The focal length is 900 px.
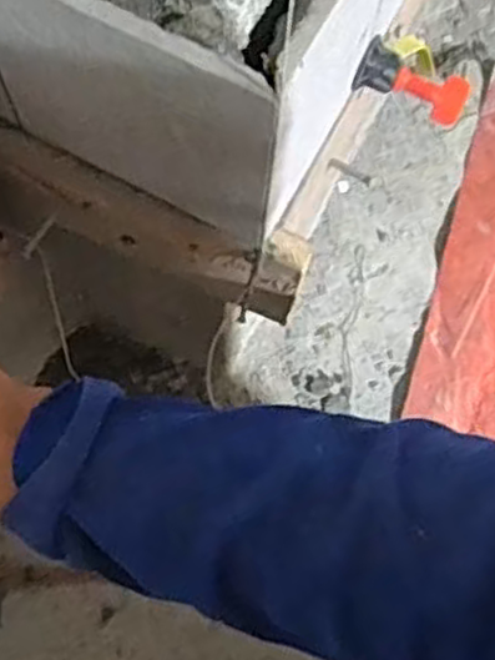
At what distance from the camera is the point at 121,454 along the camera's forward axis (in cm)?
30.0

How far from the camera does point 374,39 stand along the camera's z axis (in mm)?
477

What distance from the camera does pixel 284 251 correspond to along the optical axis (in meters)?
0.473

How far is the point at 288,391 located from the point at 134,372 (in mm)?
146

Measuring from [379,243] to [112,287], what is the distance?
263mm

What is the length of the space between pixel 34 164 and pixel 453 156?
52.8 centimetres

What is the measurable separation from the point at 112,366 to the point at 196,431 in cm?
54.0

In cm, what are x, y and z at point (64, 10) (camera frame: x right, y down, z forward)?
(-7.3, -12.7, 34.7)

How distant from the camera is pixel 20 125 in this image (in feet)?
1.574

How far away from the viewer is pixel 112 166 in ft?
1.537

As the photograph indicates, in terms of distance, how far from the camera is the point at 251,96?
33.9 cm

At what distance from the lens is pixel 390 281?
87.2 cm

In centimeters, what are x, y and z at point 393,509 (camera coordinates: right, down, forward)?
(4.5, 5.5, 28.6)

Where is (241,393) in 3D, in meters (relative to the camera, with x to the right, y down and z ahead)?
(-0.007, 0.058, 0.844)

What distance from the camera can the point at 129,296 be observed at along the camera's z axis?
0.839 metres

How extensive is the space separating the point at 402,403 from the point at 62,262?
33.9 centimetres

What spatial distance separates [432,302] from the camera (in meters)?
0.875
